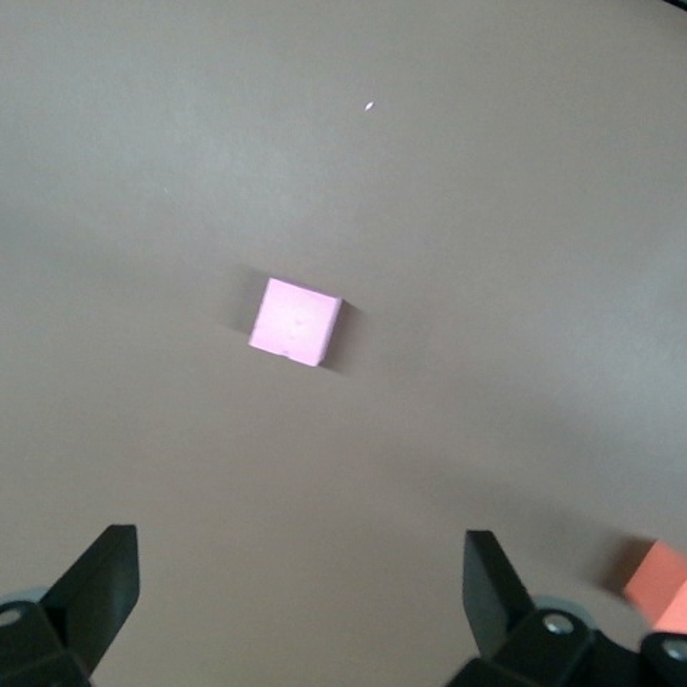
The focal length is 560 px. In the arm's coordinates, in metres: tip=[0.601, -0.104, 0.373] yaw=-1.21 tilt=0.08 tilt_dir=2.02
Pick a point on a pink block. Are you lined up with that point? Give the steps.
Pink block: at (295, 321)
Spot straight below the gripper: (357, 376)
Offset right in the image ≈ -0.050 m
Offset up in the image ≈ 0.057 m
Image right, in the arm's axes = (cos(yaw), sin(yaw)) = (cos(-1.21), sin(-1.21)) = (0.353, -0.936)
Image up, in the arm's axes = (-sin(yaw), cos(yaw)) = (0.936, 0.353)
Move = offset right × image right + offset up × image up = -0.050 × (0.353, -0.936) + 0.057 × (0.936, 0.353) = (0.036, 0.067) m
Goal = tip + move = (0.601, -0.104) + (0.036, 0.067) = (0.637, -0.037) m
Distance to move = √(0.036² + 0.067²) = 0.076 m
Lined up (within 0.02 m)? 0.076 ≥ 0.02, so no
